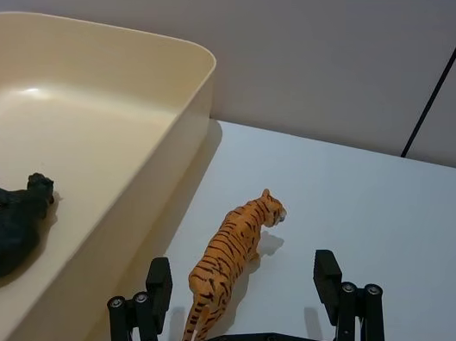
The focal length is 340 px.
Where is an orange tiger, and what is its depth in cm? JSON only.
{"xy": [234, 244], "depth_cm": 19.1}
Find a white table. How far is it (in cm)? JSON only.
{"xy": [407, 226], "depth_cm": 29.2}
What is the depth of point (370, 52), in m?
0.305
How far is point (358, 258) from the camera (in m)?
0.263
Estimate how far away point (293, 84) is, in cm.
33.9
